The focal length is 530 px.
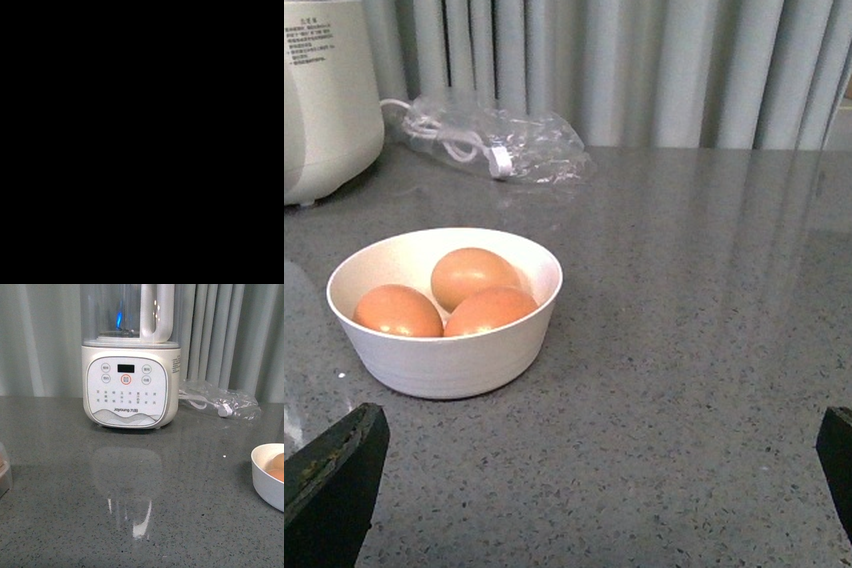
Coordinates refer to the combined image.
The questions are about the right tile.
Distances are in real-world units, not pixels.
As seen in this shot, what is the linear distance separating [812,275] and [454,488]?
0.30 metres

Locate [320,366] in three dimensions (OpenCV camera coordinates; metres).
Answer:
(-0.132, 0.044, 0.277)

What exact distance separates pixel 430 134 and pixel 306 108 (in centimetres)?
22.2

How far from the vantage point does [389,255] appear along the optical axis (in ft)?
0.99

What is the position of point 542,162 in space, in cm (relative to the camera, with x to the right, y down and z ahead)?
(-2.7, -12.4, 54.5)

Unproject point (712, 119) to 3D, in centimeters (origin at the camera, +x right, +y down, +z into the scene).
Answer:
(19.1, -21.8, 71.4)

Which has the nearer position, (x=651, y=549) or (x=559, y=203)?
(x=651, y=549)

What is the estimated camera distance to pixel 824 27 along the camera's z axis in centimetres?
63.0

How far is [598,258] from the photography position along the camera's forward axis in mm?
401

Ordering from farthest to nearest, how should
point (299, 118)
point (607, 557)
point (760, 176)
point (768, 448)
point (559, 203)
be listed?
1. point (760, 176)
2. point (559, 203)
3. point (299, 118)
4. point (768, 448)
5. point (607, 557)

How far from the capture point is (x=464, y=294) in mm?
287

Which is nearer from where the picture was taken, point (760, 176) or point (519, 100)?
point (760, 176)

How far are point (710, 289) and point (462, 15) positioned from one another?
454 mm

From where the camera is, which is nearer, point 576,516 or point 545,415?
point 576,516

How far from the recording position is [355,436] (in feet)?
0.28

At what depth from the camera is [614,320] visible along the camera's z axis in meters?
0.33

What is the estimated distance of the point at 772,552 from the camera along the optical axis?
193mm

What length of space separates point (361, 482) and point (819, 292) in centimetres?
34.8

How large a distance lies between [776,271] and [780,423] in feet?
0.55

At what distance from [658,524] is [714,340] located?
0.14 metres

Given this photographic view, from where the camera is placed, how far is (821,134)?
27.58 inches

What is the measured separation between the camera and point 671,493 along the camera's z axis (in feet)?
0.70

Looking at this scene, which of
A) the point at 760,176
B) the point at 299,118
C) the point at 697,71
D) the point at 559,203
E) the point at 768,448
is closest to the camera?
the point at 768,448
